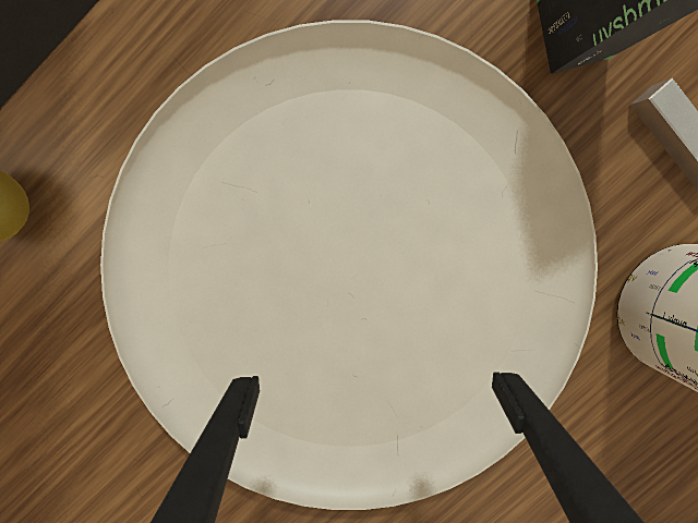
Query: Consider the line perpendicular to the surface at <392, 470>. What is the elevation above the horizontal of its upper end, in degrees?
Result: 68 deg.
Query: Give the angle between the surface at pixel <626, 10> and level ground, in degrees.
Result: 90 deg.
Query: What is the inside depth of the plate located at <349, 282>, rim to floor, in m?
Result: 0.016 metres.
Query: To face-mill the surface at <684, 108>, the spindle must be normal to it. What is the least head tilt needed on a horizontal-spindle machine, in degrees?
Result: 90 deg.
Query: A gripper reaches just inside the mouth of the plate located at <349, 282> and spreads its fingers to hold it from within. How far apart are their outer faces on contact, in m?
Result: 0.256 metres.
